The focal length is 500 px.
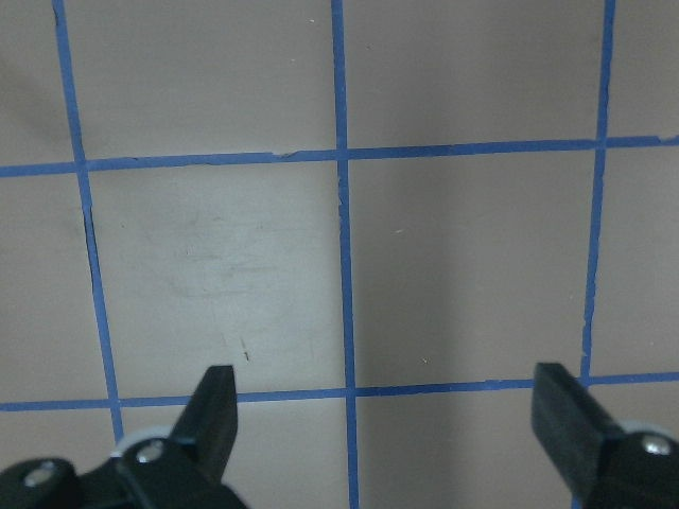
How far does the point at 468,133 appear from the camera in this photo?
0.452m

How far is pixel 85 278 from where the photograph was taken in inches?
18.64

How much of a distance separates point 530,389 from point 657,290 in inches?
6.21

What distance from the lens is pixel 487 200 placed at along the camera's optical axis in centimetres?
46.6

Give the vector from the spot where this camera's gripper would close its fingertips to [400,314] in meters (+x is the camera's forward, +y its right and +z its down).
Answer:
(0.329, 0.040, 0.022)

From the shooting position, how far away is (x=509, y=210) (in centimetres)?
46.8

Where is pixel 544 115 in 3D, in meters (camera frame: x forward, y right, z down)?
(0.450, 0.178, -0.125)

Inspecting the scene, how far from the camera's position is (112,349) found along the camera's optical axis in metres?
0.489

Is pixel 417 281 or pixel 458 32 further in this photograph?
pixel 417 281

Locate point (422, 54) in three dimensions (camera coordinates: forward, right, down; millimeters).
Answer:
(437, 66, -175)

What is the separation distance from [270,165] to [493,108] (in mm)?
209

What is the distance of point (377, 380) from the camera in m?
0.502

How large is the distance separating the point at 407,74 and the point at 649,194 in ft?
0.837

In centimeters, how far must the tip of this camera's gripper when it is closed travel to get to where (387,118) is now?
33.1

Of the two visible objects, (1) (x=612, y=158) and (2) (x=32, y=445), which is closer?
(1) (x=612, y=158)

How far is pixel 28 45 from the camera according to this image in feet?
1.407

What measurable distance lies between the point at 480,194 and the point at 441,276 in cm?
8.5

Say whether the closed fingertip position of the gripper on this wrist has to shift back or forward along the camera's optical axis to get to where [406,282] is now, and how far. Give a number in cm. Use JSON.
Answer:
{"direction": "forward", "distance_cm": 32.2}

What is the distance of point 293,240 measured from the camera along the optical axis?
470mm

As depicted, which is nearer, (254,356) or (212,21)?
(212,21)

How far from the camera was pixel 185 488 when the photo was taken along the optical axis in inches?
3.30

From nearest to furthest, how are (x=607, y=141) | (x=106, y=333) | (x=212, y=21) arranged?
(x=212, y=21), (x=607, y=141), (x=106, y=333)

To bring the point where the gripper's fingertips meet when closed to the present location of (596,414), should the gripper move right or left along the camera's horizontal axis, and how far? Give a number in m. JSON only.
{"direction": "right", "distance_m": 0.045}

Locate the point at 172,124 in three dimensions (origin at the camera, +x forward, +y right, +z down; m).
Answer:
(0.446, -0.158, -0.115)

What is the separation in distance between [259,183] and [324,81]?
0.358 feet

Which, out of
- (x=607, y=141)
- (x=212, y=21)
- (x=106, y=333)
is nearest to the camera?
(x=212, y=21)

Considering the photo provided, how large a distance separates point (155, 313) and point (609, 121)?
0.463m
